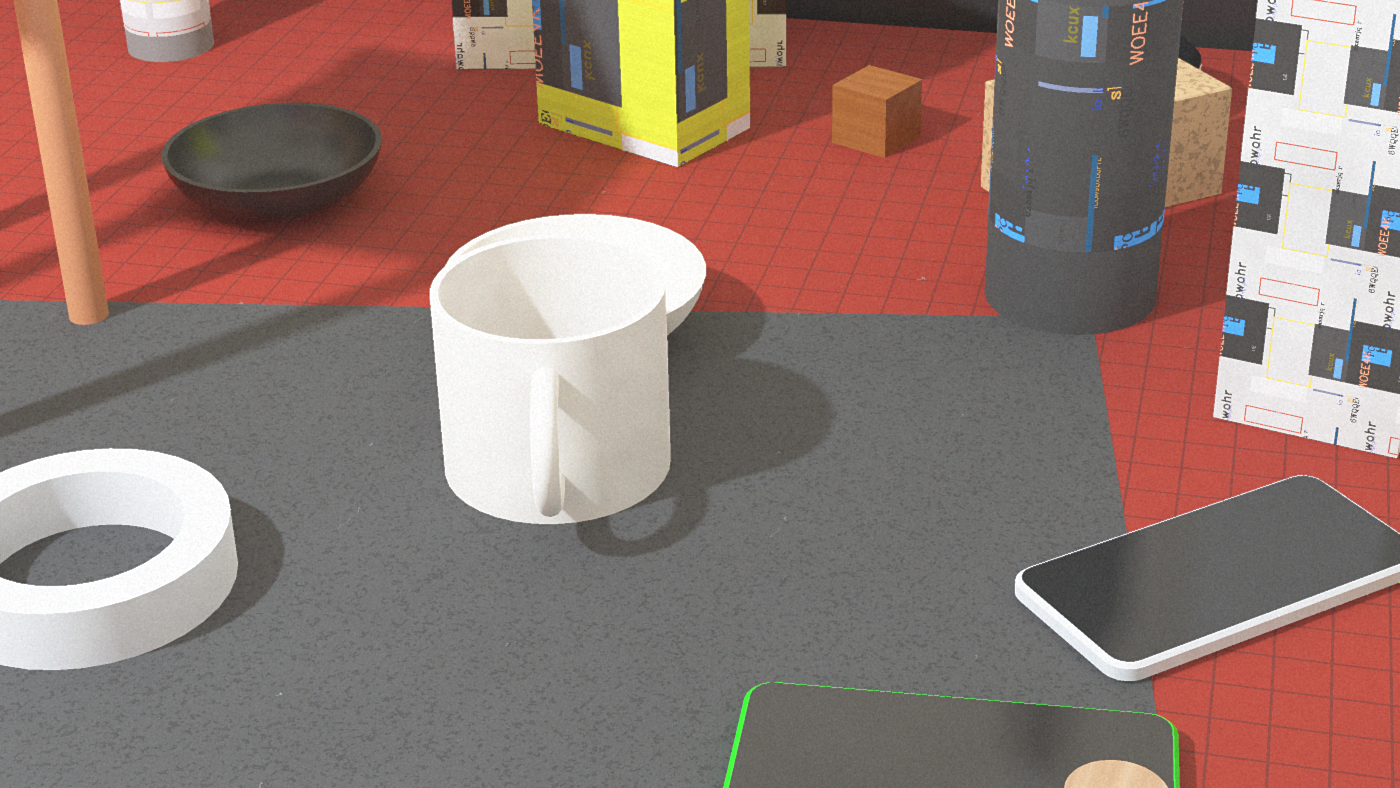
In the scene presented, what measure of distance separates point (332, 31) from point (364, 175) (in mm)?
252

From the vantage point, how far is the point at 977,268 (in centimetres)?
106.3

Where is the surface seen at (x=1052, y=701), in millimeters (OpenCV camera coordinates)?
(119, 104, 785)

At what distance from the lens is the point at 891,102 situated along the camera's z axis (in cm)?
115.9

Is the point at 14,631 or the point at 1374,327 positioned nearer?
the point at 14,631

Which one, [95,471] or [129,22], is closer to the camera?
[95,471]

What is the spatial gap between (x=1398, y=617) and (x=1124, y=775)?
0.643ft

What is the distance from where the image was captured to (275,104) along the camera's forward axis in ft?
3.837

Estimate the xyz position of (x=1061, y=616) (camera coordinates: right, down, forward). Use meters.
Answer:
(0.127, 0.078, 0.813)

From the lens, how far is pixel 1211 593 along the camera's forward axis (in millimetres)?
823

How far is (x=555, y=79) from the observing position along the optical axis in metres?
1.193

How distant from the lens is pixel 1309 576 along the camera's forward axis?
83.1 cm

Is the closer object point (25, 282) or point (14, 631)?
point (14, 631)

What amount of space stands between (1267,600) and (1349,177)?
167 mm

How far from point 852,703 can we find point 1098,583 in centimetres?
11.4

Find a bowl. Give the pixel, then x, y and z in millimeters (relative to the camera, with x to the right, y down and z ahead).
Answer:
(273, 159), at (-214, -118, 1166)

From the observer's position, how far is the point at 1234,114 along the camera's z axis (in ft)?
3.967

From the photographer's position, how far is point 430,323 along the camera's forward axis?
102.6 centimetres
